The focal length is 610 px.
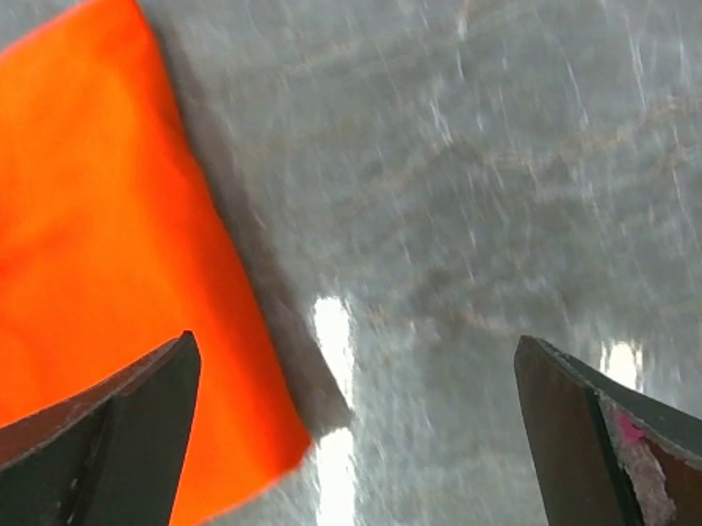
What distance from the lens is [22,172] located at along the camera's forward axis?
0.887ft

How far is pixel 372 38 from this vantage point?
0.260 m

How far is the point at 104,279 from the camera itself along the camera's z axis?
9.59 inches

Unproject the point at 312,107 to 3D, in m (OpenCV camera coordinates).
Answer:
(-0.017, -0.068, 0.267)

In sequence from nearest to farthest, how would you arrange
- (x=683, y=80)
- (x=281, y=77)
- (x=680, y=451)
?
(x=680, y=451)
(x=683, y=80)
(x=281, y=77)

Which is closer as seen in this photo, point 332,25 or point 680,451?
point 680,451

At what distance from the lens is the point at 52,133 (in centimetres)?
26.6

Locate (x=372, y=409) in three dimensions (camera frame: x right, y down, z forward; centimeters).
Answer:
(0.9, 6.1, 25.5)

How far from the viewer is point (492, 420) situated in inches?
9.52

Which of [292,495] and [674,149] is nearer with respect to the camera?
[674,149]

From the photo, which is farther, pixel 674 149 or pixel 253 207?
pixel 253 207

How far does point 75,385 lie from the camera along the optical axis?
25.4 cm

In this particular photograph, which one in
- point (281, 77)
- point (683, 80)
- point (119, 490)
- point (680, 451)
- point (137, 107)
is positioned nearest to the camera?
point (680, 451)

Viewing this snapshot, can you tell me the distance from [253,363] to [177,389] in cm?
10.2

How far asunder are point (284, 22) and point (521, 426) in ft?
0.652

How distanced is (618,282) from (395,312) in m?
0.087

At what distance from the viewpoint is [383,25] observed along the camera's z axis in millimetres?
259

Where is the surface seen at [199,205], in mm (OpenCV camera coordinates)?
(-61, -23, 248)

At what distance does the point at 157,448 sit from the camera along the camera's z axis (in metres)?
0.121

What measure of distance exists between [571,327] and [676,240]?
0.166 feet

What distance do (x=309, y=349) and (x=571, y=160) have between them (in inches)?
5.19

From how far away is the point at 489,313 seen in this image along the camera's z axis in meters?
0.243

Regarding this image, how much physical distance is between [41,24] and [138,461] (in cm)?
27.6
